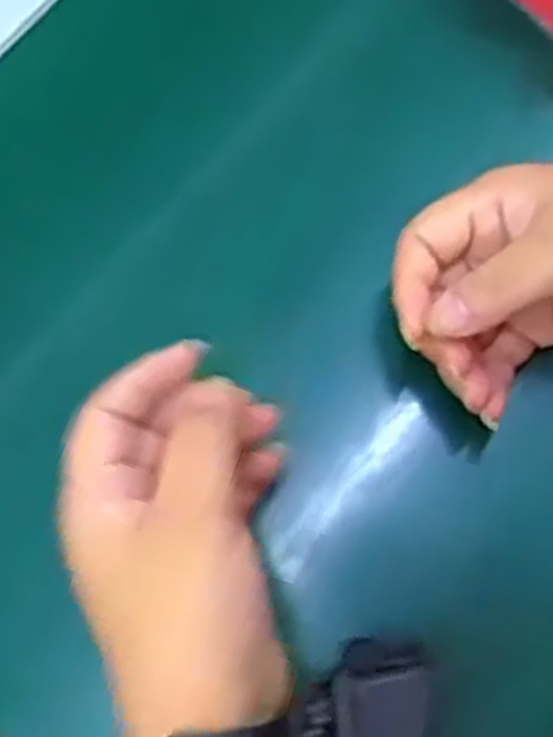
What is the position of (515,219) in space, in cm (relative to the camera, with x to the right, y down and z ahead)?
(8.3, -5.2, 35.7)

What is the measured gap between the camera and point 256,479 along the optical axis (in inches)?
14.60

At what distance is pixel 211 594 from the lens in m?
0.290

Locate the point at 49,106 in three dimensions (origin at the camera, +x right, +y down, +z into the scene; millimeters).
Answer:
(-114, -132, 515)

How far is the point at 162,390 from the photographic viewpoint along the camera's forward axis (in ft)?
1.113

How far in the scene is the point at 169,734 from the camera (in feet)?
0.932

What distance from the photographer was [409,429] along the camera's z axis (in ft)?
1.421

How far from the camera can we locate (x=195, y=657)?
11.30 inches

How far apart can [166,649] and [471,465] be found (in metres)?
0.178

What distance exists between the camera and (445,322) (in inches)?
14.08

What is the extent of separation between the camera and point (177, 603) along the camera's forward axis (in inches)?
11.38

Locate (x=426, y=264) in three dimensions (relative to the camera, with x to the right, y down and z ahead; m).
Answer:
(0.053, -0.037, 0.364)

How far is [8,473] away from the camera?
0.579 meters

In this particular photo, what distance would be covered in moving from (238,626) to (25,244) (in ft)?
1.035

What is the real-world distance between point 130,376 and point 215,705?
4.09 inches
